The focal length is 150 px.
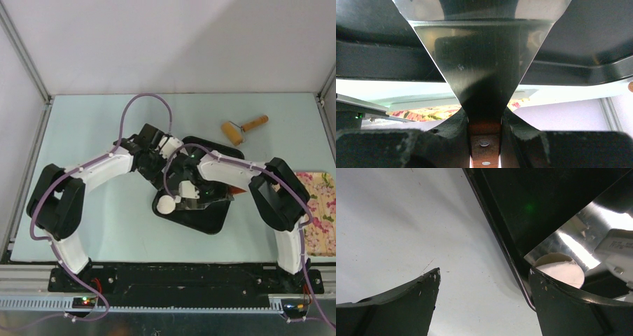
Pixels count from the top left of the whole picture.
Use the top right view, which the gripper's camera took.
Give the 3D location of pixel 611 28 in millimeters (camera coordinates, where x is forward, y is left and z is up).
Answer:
(128, -108, 49)

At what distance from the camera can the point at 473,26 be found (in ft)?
0.196

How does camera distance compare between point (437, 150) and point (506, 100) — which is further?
point (506, 100)

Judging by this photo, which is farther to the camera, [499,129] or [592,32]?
[592,32]

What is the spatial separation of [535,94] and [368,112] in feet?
1.211

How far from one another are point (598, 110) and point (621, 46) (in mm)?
557

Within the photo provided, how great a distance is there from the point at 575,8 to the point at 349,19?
5.66 inches

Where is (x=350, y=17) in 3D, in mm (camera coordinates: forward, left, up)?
(88, 79, 40)

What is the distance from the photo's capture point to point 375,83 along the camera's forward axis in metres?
0.190

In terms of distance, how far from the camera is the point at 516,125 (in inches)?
3.21

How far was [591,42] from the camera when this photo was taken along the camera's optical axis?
14.8cm

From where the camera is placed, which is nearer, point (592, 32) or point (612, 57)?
point (592, 32)

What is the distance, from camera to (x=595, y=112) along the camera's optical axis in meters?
0.601

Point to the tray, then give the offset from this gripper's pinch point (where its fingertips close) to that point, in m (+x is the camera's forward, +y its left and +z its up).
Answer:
(581, 42), offset (-0.003, -0.094, 0.059)

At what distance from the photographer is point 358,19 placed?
90 mm

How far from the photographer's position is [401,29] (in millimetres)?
102

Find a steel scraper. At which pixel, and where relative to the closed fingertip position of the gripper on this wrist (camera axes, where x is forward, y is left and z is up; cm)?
[483, 52], offset (-8.2, 0.1, 3.1)

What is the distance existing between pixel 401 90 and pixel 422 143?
0.222 metres

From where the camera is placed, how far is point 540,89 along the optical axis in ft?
1.037
